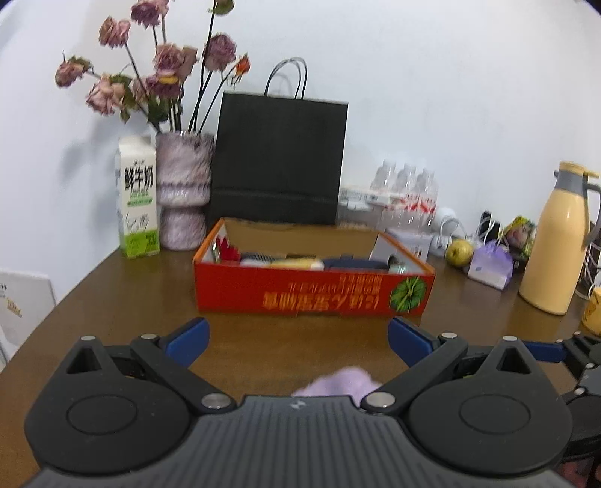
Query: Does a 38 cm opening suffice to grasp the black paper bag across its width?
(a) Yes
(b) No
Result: (a) Yes
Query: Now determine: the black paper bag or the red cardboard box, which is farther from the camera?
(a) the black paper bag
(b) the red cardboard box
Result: (a) the black paper bag
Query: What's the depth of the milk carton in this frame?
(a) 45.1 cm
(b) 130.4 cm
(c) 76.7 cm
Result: (a) 45.1 cm
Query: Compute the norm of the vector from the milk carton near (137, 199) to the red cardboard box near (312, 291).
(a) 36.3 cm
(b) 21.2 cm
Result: (a) 36.3 cm
